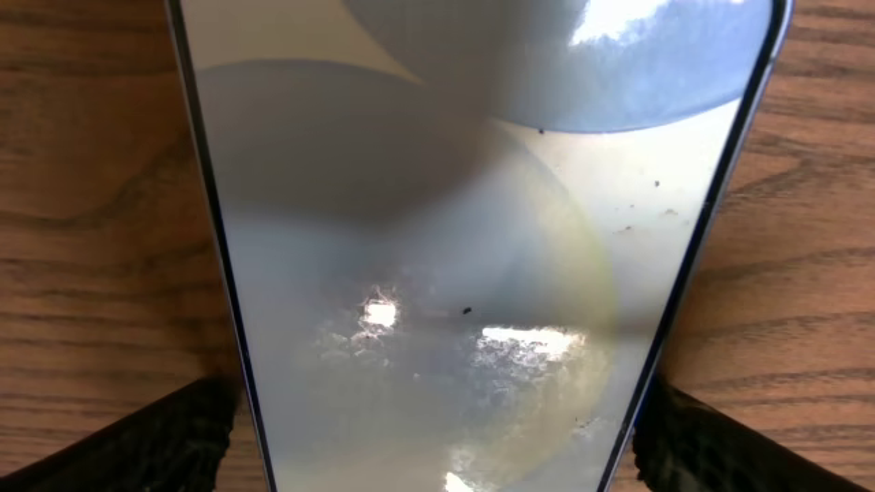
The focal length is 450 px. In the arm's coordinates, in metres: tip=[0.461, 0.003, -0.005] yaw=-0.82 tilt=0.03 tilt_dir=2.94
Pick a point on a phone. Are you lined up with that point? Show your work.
Phone: at (465, 246)
Spot straight below the gripper: (434, 403)
Offset right in the picture ≈ 0.005 m
Offset up in the picture ≈ 0.043 m
Picture right, in the arm's axes = (cos(yaw), sin(yaw)) = (cos(-0.82), sin(-0.82)) = (0.682, -0.731)
Picture up, in the arm's axes = (-sin(yaw), cos(yaw)) = (0.731, 0.682)
Move = offset right × picture right + offset up × picture up = 0.005 × (0.682, -0.731) + 0.043 × (0.731, 0.682) = (0.035, 0.026) m
Target = tip + move = (0.461, 0.003) + (0.035, 0.026) = (0.496, 0.029) m
Length of the move = √(0.035² + 0.026²) = 0.044 m
Lined up (within 0.02 m)? 0.044 ≥ 0.02, so no
